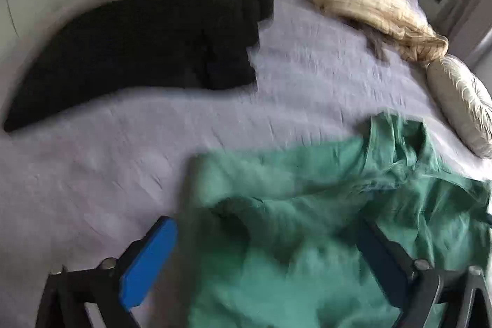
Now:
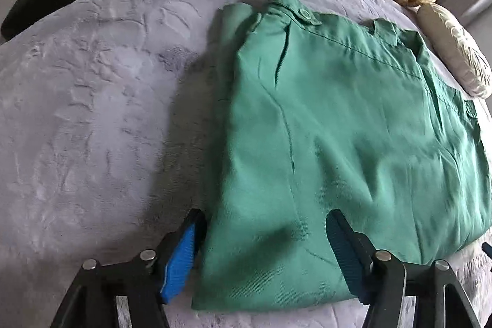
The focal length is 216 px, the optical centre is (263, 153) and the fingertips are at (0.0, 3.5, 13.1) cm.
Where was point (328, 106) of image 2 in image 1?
[294, 281]
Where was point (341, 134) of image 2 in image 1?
[304, 303]
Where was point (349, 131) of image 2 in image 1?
[314, 298]
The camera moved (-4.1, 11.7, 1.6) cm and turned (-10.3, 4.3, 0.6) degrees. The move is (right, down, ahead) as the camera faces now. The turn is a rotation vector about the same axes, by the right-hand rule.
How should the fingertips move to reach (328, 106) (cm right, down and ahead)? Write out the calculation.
Match in image 1: (294, 281)
Lens distortion: too large to triangulate
Depth by eye: about 17.3 cm
Right of the camera: about 5.5 cm
Down from the camera: about -4.0 cm
Offset = (right, down, depth) - fingertips = (5.5, -4.0, 17.3) - (0.0, 3.5, 13.1) = (5.5, -7.5, 4.2) cm
Would the fingertips close on that exact spot? no
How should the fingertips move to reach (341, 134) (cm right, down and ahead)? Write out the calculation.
Match in image 1: (304, 303)
Lens distortion: too large to triangulate
Depth by eye: about 16.8 cm
Right of the camera: about 6.3 cm
Down from the camera: about -1.6 cm
Offset = (right, down, depth) - fingertips = (6.3, -1.6, 16.8) - (0.0, 3.5, 13.1) = (6.3, -5.1, 3.7) cm
Would the fingertips close on that exact spot? no
